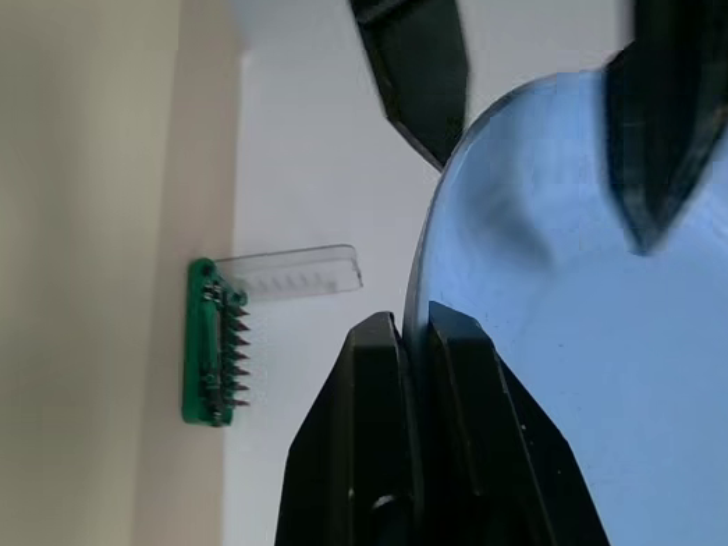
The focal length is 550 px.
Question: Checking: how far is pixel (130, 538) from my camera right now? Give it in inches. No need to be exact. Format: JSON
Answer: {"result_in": 14}

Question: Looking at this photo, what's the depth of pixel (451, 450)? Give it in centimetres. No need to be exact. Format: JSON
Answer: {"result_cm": 6}

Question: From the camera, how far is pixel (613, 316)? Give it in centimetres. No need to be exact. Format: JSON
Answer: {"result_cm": 14}

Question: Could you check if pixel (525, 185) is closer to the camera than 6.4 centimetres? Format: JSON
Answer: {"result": false}

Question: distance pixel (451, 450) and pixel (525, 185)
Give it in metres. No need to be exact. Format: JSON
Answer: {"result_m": 0.09}

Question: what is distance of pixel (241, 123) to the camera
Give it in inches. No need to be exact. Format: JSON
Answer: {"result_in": 28}

